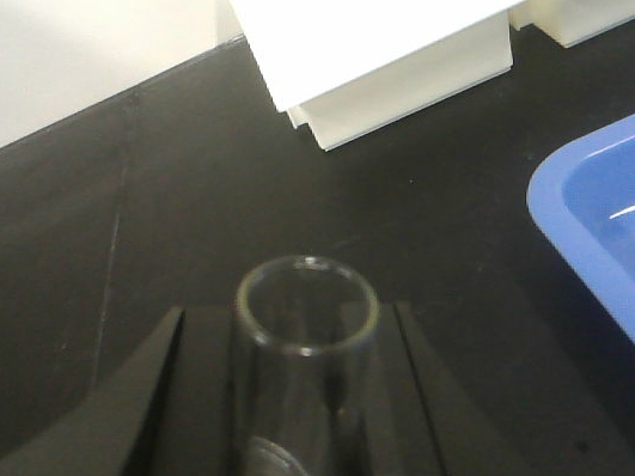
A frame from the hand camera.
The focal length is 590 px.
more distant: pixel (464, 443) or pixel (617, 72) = Pixel (617, 72).
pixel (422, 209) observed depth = 311 mm.
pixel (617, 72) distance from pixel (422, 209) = 136 mm.
